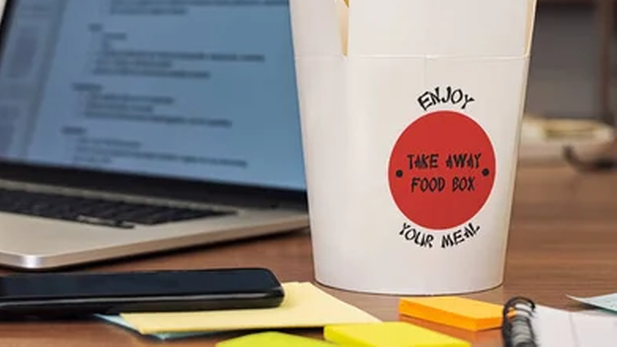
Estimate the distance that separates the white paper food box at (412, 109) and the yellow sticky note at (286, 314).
~4.6 inches
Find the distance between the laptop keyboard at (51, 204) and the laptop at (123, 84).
Roughly 4.2 inches in a straight line.
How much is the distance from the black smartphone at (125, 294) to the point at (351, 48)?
approx 5.9 inches
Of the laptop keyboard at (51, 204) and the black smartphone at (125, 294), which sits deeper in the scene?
The laptop keyboard is more distant.
